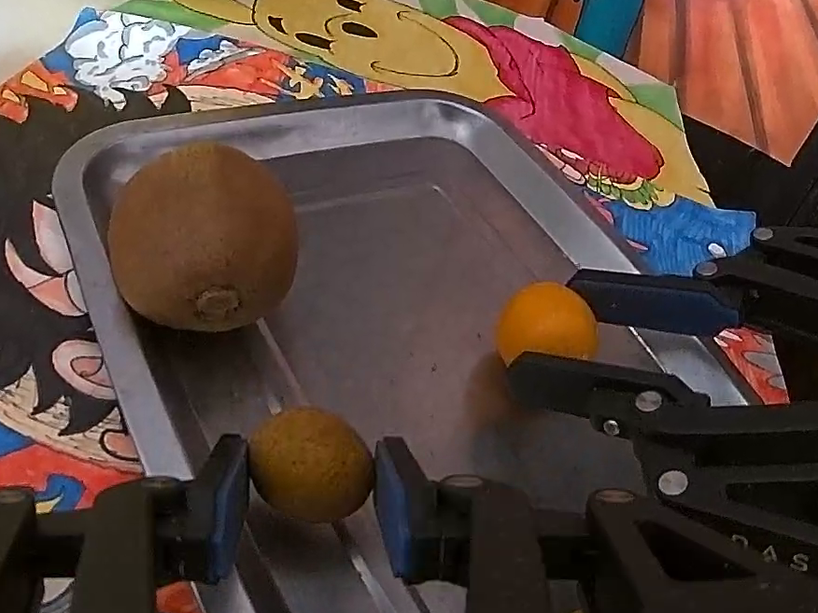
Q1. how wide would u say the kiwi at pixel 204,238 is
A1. Around 5.5 cm

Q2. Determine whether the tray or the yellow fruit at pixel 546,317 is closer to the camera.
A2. The yellow fruit

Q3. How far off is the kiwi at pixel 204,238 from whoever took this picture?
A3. Around 18.5 cm

